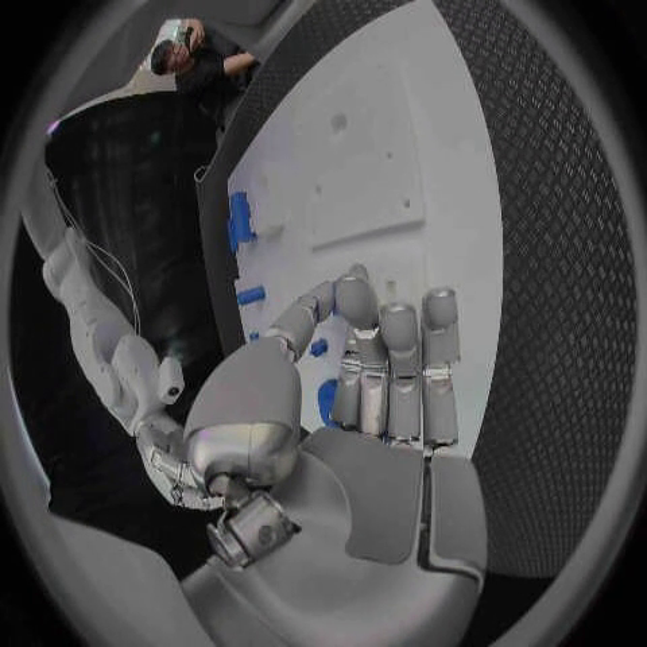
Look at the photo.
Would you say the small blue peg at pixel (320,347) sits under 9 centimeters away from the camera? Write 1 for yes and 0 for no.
0
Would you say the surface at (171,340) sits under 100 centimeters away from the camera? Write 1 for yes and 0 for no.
1
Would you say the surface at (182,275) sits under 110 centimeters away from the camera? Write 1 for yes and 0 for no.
1
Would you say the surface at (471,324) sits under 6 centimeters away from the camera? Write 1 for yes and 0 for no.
0
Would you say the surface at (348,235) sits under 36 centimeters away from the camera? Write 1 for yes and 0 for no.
1
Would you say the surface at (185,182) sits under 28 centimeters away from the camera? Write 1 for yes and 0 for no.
0
